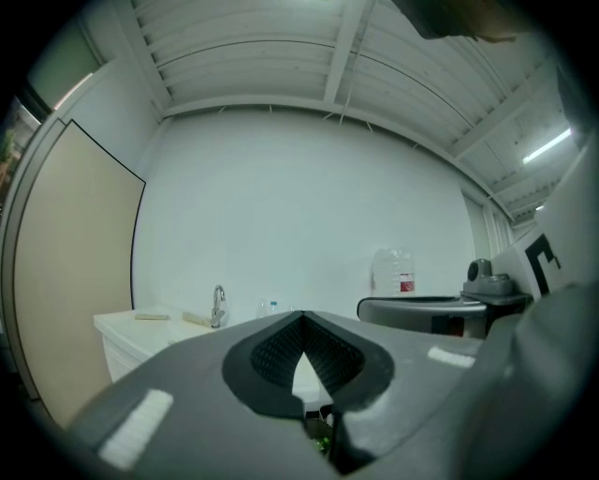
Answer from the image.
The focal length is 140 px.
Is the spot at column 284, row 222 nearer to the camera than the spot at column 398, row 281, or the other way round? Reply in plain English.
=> the spot at column 398, row 281
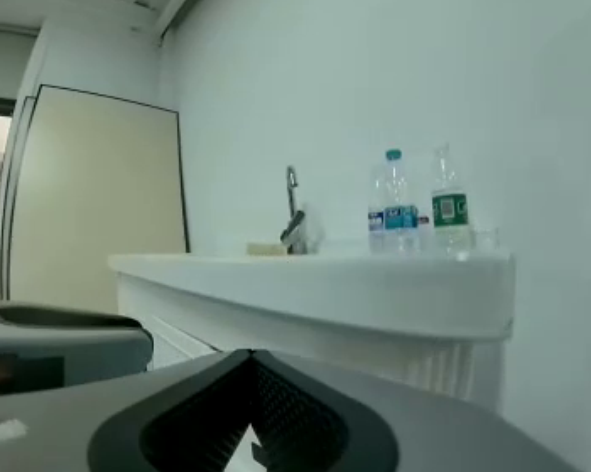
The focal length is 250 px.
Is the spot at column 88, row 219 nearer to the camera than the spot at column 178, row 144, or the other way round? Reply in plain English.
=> the spot at column 88, row 219
